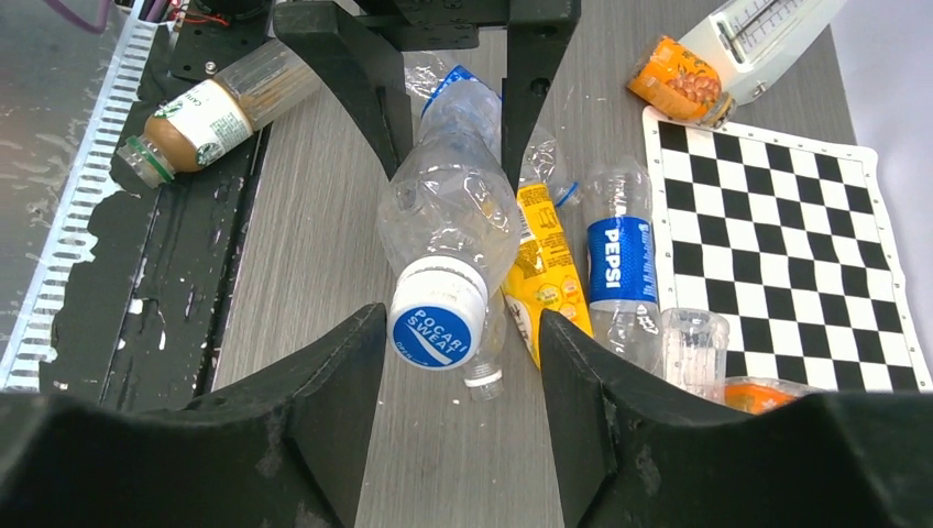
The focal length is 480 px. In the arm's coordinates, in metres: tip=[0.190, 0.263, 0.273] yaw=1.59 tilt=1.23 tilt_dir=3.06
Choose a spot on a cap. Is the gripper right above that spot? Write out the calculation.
Cap: at (441, 292)
Going straight down, the gripper lands at: (459, 319)
Gap right in the image ≈ -0.007 m
Gap up in the image ≈ 0.006 m
Image right, in the arm's axes = (cos(yaw), sin(yaw)) = (cos(1.59), sin(1.59)) = (-0.019, 1.000)
Image up, in the arm's axes = (-sin(yaw), cos(yaw)) = (-1.000, -0.019)
Move = gap right × image right + gap up × image up = -0.007 × (-0.019, 1.000) + 0.006 × (-1.000, -0.019) = (-0.006, -0.007) m
New position = tip + move = (0.190, 0.263) + (-0.006, -0.007) = (0.184, 0.256) m
Length of the move = √((-0.006)² + (-0.007)²) = 0.009 m
Lined up (within 0.02 m)? 0.009 < 0.02, so yes
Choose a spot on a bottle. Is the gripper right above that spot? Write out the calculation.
Bottle: at (211, 118)
Going straight down, the gripper lands at: (459, 319)
Gap right in the image ≈ -0.148 m
Gap up in the image ≈ 0.197 m
Image right, in the arm's axes = (cos(yaw), sin(yaw)) = (cos(1.59), sin(1.59)) = (-0.019, 1.000)
Image up, in the arm's axes = (-sin(yaw), cos(yaw)) = (-1.000, -0.019)
Move = gap right × image right + gap up × image up = -0.148 × (-0.019, 1.000) + 0.197 × (-1.000, -0.019) = (-0.194, -0.152) m
New position = tip + move = (0.190, 0.263) + (-0.194, -0.152) = (-0.004, 0.111) m
Length of the move = √((-0.194)² + (-0.152)²) = 0.246 m
Lined up (within 0.02 m)? 0.246 ≥ 0.02, so no
